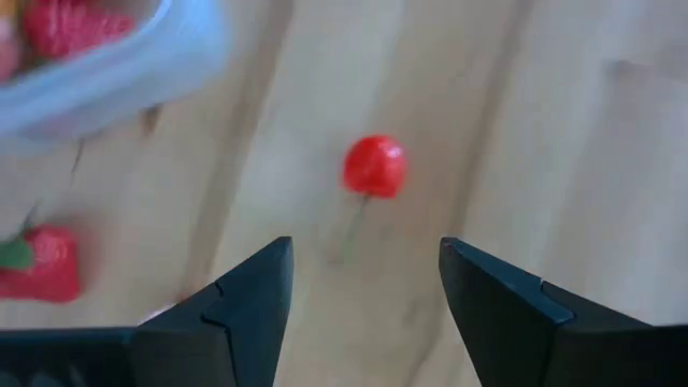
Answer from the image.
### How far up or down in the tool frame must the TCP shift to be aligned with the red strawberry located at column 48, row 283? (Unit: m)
down by 0.031

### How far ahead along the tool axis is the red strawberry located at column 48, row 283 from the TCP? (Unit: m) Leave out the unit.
0.028

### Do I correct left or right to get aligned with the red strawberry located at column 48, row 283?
left

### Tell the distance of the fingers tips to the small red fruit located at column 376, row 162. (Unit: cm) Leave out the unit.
3.8

